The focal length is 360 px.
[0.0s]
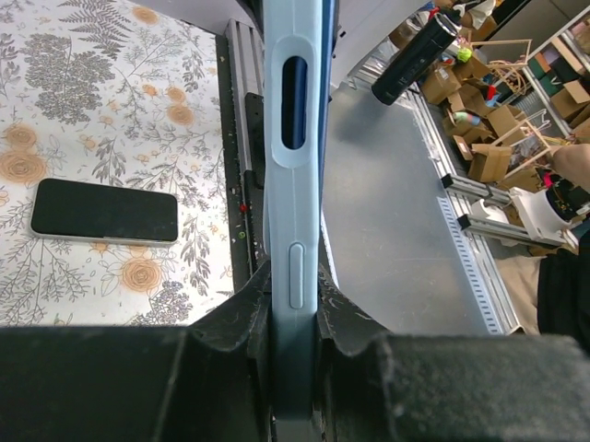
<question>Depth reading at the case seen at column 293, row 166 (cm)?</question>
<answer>8.2</answer>
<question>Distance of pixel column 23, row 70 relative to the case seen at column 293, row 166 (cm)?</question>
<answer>52.1</answer>
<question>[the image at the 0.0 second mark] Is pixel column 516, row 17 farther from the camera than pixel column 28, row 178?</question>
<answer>Yes.</answer>
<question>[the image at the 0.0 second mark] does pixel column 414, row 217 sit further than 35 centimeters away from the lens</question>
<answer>Yes.</answer>
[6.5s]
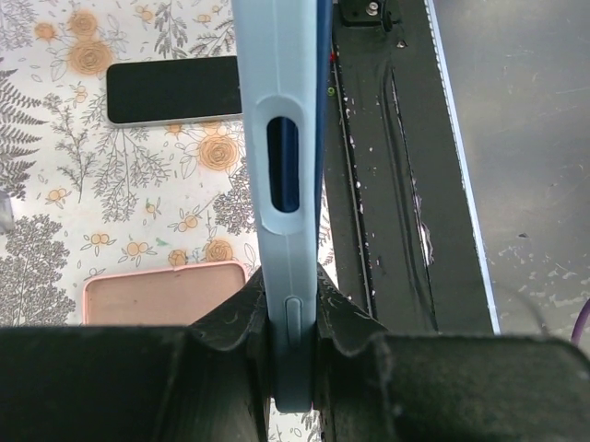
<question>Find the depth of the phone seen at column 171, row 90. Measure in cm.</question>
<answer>37.3</answer>
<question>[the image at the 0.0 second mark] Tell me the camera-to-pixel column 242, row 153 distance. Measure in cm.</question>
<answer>55.8</answer>
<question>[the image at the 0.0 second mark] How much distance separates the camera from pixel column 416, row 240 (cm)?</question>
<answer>68.0</answer>
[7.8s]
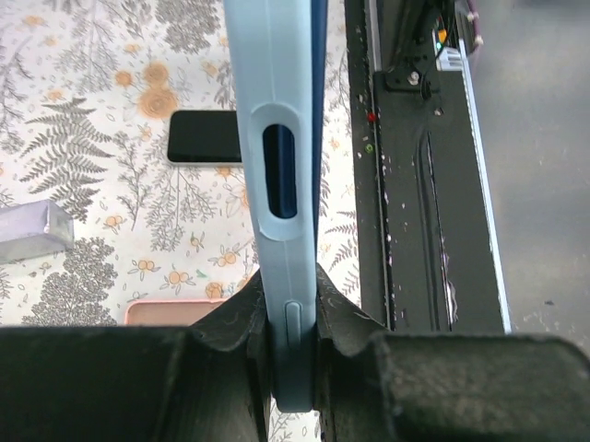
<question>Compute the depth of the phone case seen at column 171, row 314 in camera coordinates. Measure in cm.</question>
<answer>36.1</answer>
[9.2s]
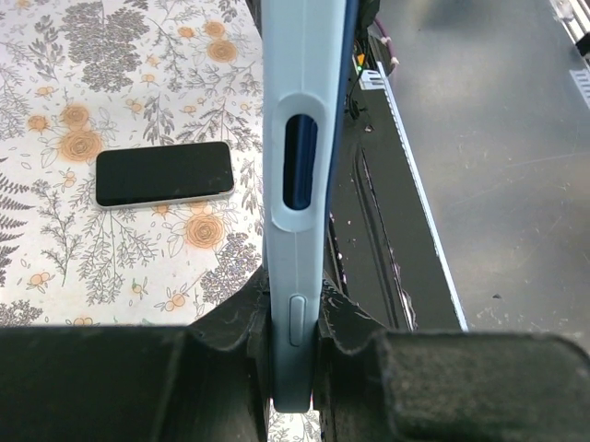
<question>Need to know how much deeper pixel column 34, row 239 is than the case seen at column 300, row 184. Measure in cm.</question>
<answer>28.8</answer>
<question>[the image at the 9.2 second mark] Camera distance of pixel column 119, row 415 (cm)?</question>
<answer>3.0</answer>
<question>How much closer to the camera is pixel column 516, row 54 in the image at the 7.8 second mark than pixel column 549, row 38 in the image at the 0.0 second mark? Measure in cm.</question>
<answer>314.8</answer>
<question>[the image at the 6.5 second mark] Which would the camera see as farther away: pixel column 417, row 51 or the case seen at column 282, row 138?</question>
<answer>pixel column 417, row 51</answer>
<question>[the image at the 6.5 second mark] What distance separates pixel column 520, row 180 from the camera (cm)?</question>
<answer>40.2</answer>
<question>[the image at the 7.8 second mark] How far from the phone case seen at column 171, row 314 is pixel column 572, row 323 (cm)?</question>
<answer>42.9</answer>
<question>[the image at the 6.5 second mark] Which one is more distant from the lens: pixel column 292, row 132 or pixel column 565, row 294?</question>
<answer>pixel column 565, row 294</answer>
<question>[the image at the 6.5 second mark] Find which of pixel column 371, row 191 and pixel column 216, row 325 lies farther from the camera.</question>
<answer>pixel column 371, row 191</answer>
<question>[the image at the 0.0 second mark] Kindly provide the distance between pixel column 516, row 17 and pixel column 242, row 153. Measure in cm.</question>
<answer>436.0</answer>
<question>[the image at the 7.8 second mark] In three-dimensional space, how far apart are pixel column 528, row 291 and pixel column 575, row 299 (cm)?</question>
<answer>5.5</answer>
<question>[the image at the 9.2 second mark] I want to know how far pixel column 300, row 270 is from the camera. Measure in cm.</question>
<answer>7.8</answer>
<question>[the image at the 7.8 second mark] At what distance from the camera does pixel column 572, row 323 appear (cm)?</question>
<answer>38.9</answer>
